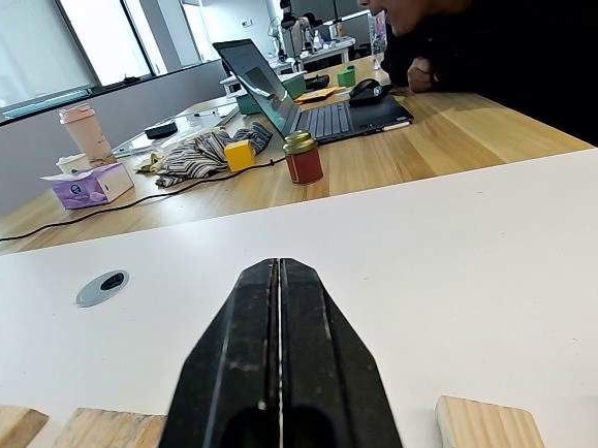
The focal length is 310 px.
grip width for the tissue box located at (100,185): 7.6 centimeters.
